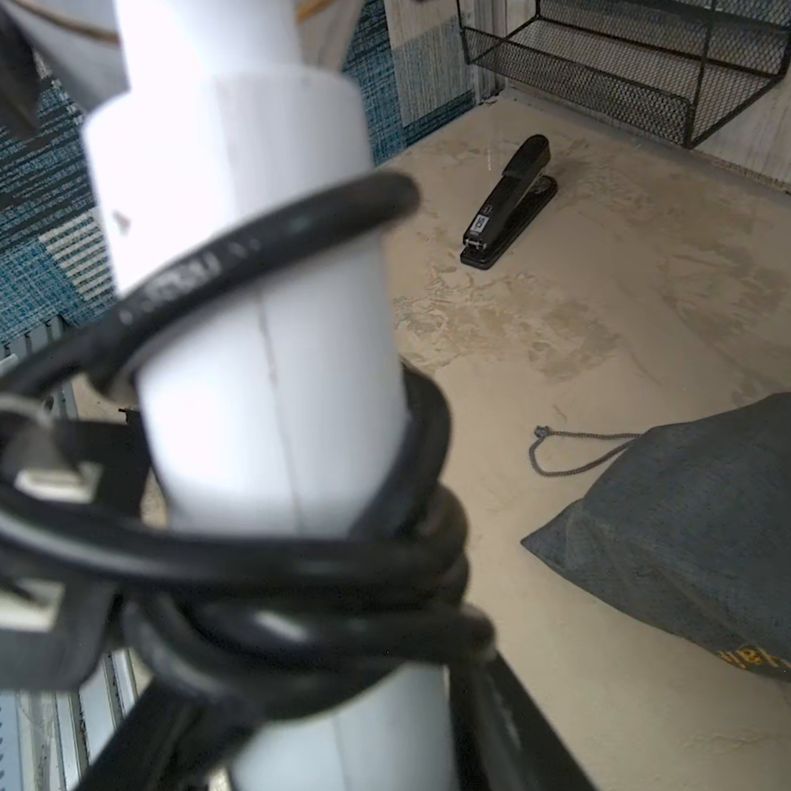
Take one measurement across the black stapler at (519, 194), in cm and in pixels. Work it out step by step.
Actual size ≈ 15.4 cm
Opposite edges: (472, 266), (549, 150)
Apparent size = sqrt((549 - 472)^2 + (266 - 150)^2) = 139 px
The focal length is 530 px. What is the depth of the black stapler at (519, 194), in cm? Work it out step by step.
Distance from the camera = focal length * actual size / apparent size = 530 * 15.4 / 139 = 58.7 cm
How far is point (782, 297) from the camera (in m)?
0.46
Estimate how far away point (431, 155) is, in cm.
74.9
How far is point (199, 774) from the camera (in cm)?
7.1
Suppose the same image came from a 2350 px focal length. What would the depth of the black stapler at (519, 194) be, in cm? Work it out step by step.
Distance from the camera = focal length * actual size / apparent size = 2350 * 15.4 / 139 = 260.4 cm
